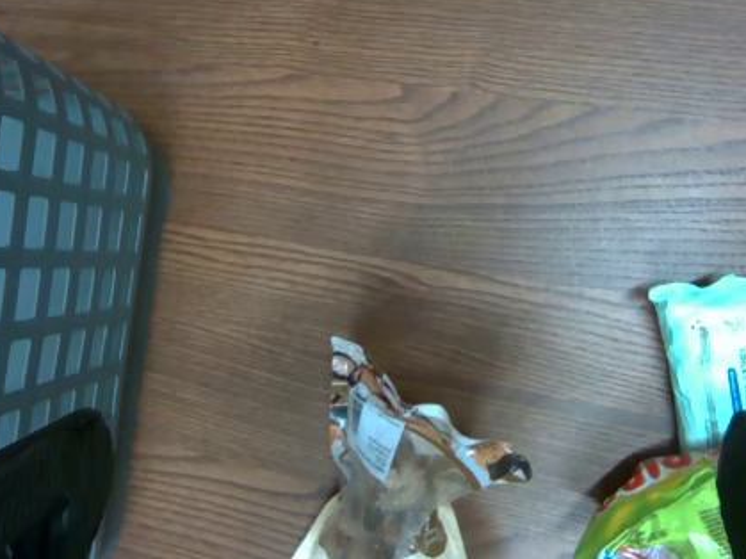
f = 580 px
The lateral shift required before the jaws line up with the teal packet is 18.3 centimeters right.
